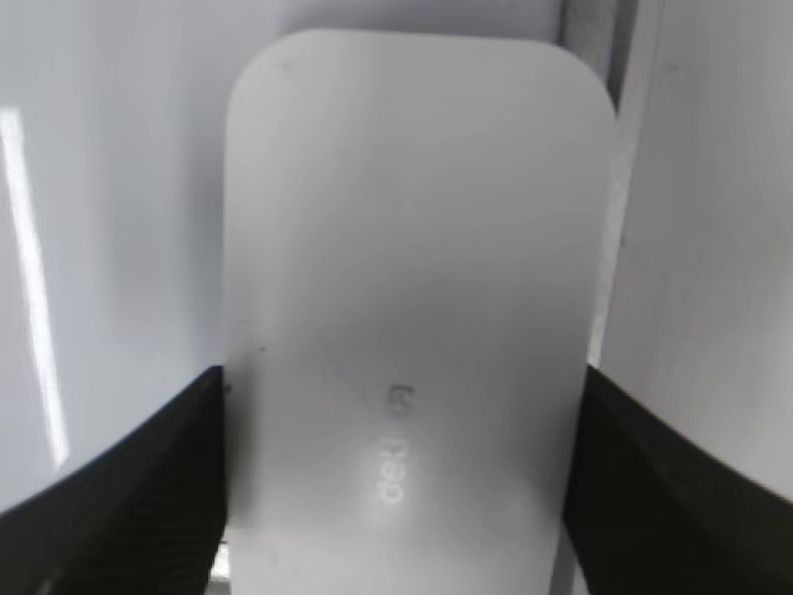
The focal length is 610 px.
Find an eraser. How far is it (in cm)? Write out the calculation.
Position in the image: (415, 186)
Endpoints: (228, 312), (591, 312)
Apparent size = 591 - 228 = 363 px
True size ≈ 6.0 cm
Depth = focal length × true size / apparent size = 610 × 6.0 / 363 = 10.1 cm
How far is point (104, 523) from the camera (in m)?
0.069
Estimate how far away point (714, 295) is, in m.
0.146
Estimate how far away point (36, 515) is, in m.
0.071
